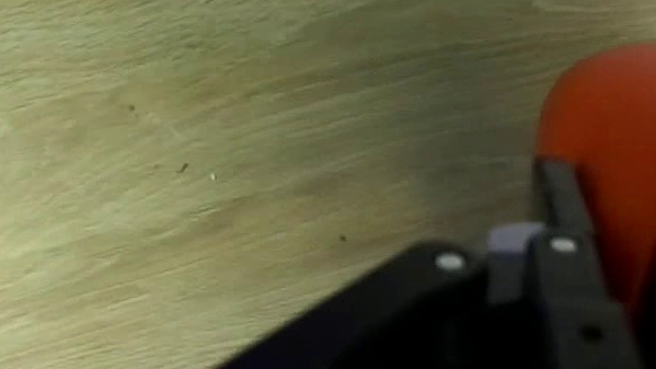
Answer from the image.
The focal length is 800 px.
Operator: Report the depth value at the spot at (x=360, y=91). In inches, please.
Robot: I'd estimate 12.2in.
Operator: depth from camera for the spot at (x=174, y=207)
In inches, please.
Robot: I'd estimate 13.8in.
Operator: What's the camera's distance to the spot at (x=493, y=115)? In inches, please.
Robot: Its depth is about 11.8in.
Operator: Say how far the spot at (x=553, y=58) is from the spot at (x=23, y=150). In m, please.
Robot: About 0.223m, straight-line.
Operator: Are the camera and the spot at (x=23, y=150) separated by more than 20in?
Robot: Nope.
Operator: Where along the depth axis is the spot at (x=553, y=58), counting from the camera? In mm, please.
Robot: It's 287mm away.
